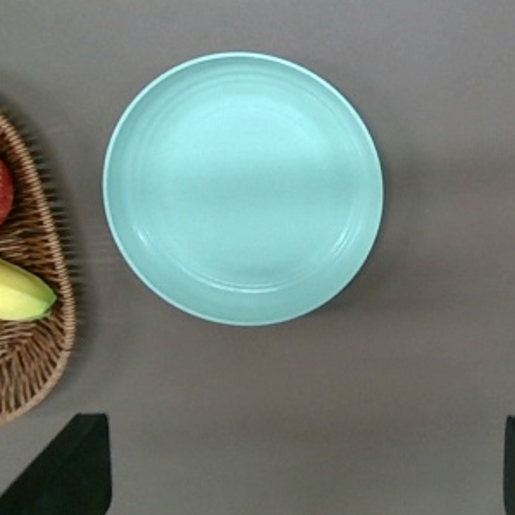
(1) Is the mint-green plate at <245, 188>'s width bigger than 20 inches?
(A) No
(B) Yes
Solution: A
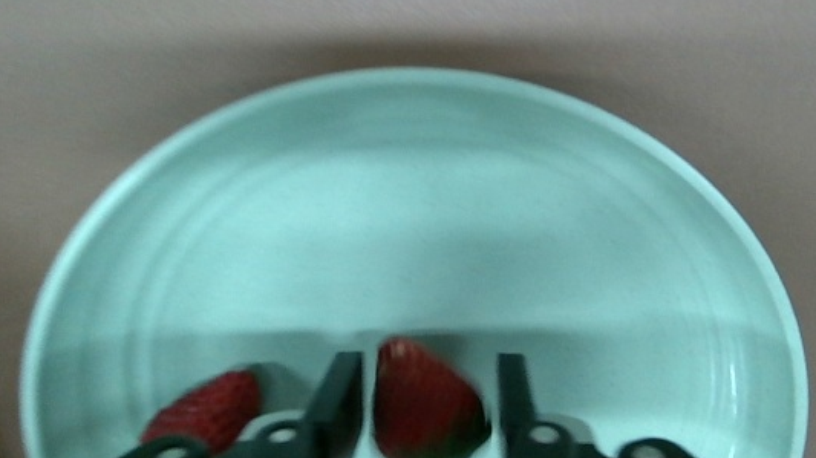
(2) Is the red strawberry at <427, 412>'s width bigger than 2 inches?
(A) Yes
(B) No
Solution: B
